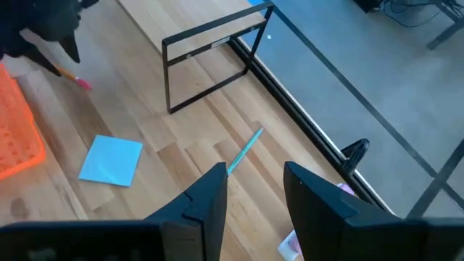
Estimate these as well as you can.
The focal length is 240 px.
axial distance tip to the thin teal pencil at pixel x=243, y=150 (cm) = 31.9
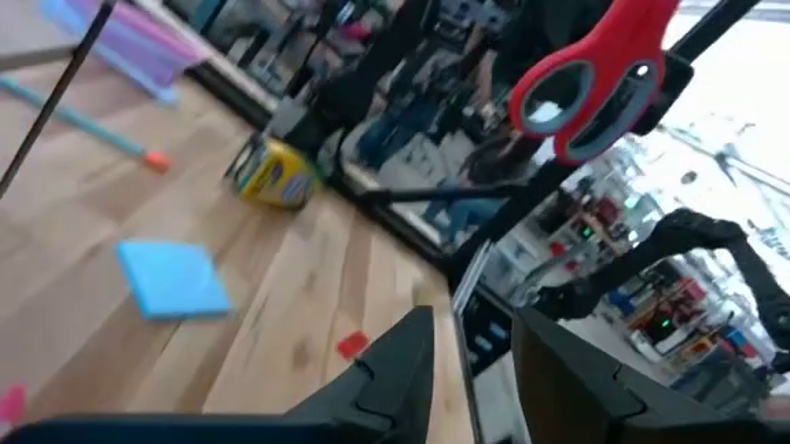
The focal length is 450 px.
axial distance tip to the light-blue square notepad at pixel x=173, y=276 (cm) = 25.4
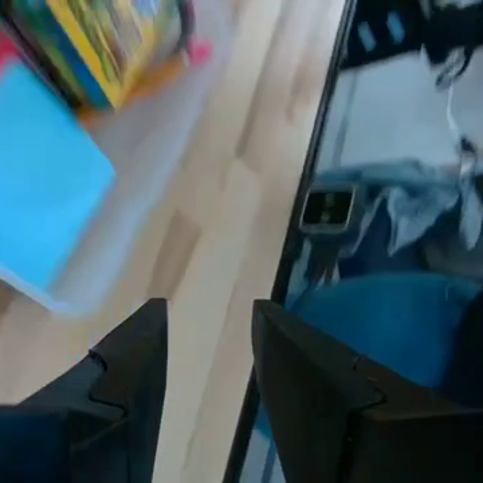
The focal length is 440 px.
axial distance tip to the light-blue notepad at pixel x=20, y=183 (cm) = 10.7
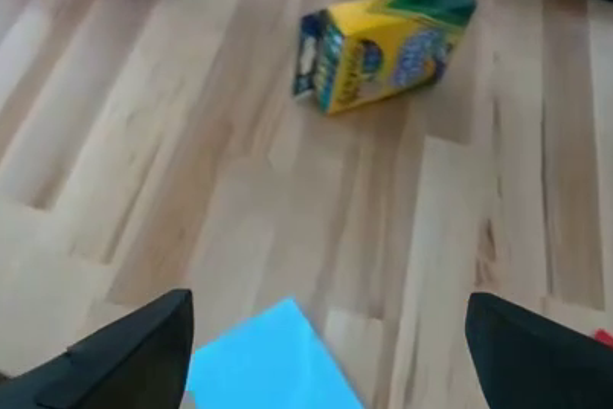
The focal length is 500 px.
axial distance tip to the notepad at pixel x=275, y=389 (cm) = 12.4
